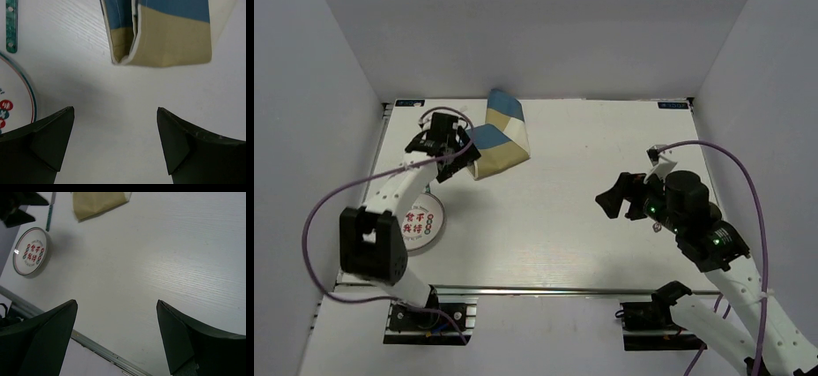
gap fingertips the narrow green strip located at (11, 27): 0.189 m
